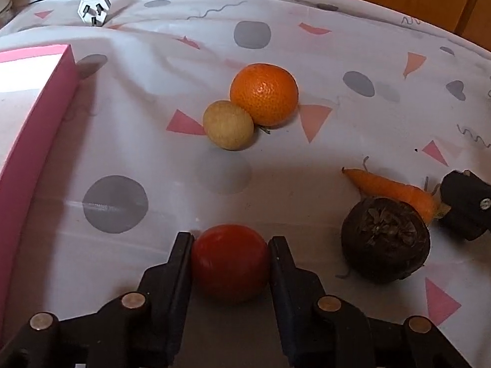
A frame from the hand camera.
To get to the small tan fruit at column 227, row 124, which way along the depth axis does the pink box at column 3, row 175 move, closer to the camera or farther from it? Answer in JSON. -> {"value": "farther"}
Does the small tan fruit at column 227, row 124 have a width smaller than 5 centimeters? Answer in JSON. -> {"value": true}
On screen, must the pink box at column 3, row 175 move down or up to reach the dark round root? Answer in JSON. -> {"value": "down"}
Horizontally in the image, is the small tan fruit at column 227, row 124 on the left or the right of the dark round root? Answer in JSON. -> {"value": "left"}
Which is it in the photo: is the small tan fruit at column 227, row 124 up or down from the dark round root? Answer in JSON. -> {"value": "up"}
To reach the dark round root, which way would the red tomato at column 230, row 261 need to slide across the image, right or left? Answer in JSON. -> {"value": "right"}
